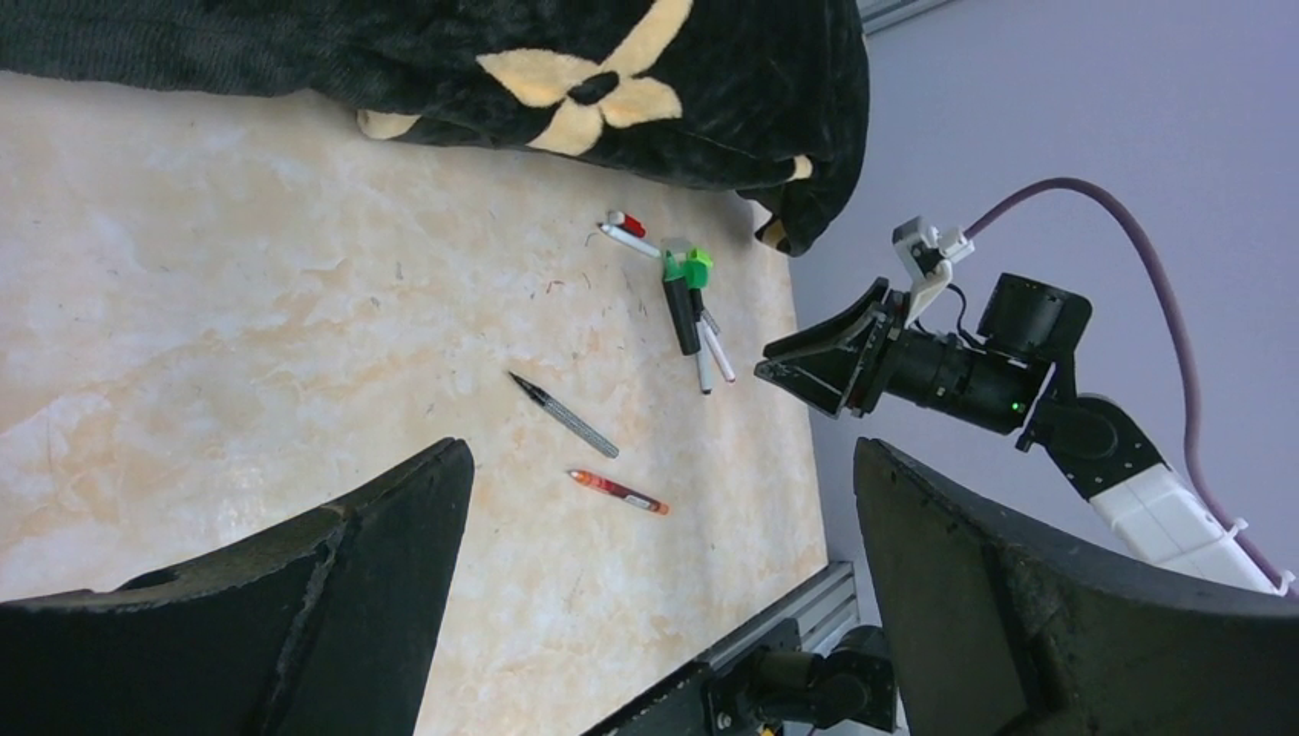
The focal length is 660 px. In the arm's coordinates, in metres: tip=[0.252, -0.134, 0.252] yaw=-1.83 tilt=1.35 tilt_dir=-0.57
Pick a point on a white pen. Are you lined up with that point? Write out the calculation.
White pen: pixel (610, 230)
Going straight down, the gripper lands at: (212, 514)
Offset right in the picture ≈ 0.250 m
Offset up in the picture ≈ 0.256 m
Picture right, in the arm's axes = (cos(yaw), sin(yaw)) = (cos(-1.83), sin(-1.83)) = (-0.256, -0.967)
Picture up, in the arm's axes = (-sin(yaw), cos(yaw)) = (0.967, -0.256)
Move = offset right × picture right + offset up × picture up = 0.250 × (-0.256, -0.967) + 0.256 × (0.967, -0.256) = (0.184, -0.307) m
Target = tip + move = (0.252, -0.134) + (0.184, -0.307) = (0.436, -0.441) m
Length of the move = √(0.184² + (-0.307)²) = 0.358 m
Lined up (within 0.02 m)? 0.358 ≥ 0.02, so no
